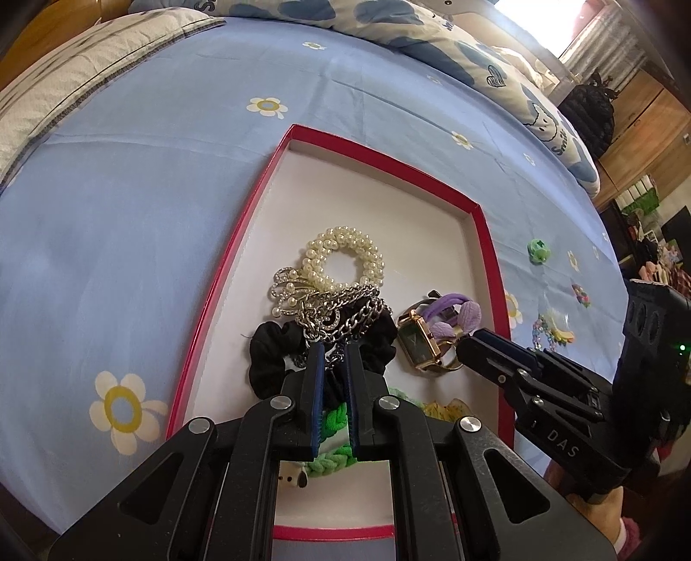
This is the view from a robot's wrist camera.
3D dist the surface at x=380, y=342 to the surface at x=265, y=222 ... 11.2 cm
closer one (the surface at x=292, y=499, the surface at x=150, y=289) ... the surface at x=292, y=499
the surface at x=265, y=222 distance to camera ... 18.1 cm
depth at the surface at x=320, y=483 ... 11.8 cm
estimated depth of the surface at x=380, y=342 ... 15.2 cm
farthest of the surface at x=452, y=346 and the surface at x=508, y=117 ... the surface at x=508, y=117
